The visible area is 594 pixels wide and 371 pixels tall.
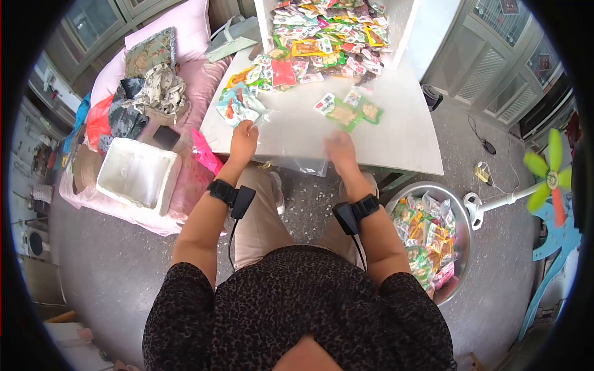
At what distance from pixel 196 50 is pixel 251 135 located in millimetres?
753

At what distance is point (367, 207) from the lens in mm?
358

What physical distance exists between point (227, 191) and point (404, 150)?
0.50 meters

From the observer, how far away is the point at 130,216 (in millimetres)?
531

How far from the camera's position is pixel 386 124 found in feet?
1.75

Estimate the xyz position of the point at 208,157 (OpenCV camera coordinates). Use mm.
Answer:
(-265, -85, 513)

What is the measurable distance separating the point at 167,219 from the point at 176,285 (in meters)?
0.42

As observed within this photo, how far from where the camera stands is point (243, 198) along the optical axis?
371 mm

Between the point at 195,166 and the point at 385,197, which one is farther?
the point at 385,197

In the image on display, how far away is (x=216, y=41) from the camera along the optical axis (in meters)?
0.72

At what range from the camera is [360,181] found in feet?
1.22

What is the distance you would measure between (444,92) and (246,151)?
1432mm

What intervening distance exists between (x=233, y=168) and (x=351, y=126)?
0.34 m

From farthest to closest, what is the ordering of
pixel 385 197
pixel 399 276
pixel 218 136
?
pixel 385 197
pixel 218 136
pixel 399 276

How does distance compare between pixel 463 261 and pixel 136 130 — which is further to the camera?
pixel 463 261

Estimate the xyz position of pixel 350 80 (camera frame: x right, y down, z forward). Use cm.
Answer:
(18.1, -36.7, 56.8)

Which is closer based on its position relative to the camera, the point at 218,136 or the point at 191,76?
the point at 218,136

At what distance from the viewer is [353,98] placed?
1.751 ft

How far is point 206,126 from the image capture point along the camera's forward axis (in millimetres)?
540

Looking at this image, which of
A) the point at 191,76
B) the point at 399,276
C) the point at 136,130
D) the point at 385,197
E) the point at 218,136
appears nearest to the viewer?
the point at 399,276

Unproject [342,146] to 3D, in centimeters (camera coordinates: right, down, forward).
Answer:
(9.6, -8.6, 40.0)

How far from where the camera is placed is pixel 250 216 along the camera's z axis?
48.9 cm

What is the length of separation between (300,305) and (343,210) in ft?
0.68
